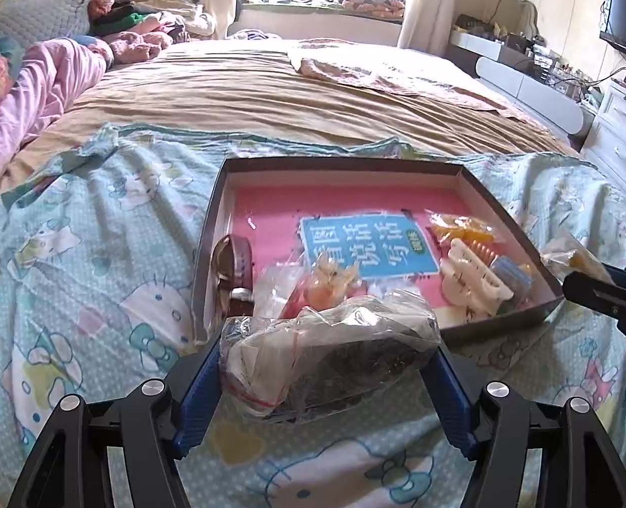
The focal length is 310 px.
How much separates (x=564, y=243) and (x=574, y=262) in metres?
0.015

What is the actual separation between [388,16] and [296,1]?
32.82 inches

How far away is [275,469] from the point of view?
0.468ft

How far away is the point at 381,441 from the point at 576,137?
1786 mm

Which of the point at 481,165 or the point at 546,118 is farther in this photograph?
the point at 546,118

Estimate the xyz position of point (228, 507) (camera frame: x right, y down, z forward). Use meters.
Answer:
(-0.048, 0.141, 0.124)

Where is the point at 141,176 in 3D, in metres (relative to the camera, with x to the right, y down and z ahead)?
(-0.226, -0.101, 0.352)

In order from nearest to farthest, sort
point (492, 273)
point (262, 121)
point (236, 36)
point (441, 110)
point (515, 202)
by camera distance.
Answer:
point (492, 273) < point (515, 202) < point (262, 121) < point (441, 110) < point (236, 36)

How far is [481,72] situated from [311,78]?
6.275 ft

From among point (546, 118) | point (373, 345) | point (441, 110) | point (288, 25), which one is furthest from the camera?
point (288, 25)

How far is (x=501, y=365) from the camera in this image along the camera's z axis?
19.7 centimetres

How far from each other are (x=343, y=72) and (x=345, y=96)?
0.188 metres

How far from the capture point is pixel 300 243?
280 mm

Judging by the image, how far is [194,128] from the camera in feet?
1.551

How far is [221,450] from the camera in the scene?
0.489 feet

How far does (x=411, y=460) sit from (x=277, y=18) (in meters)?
2.937

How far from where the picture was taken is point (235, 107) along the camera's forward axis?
1.790ft

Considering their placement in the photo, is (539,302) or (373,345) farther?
(539,302)

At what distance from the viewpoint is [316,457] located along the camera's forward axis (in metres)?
0.148

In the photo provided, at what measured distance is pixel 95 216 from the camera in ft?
0.974

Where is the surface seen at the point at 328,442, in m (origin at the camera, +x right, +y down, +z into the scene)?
(0.008, 0.112, 0.159)

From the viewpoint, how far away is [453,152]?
0.475 meters
